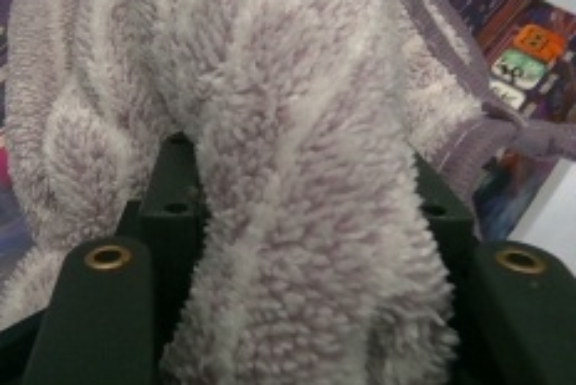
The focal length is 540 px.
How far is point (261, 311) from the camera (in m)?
0.065
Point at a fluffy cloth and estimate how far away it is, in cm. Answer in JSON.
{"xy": [244, 28], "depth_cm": 7.6}
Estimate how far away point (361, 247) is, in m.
0.064
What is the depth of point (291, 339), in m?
0.063
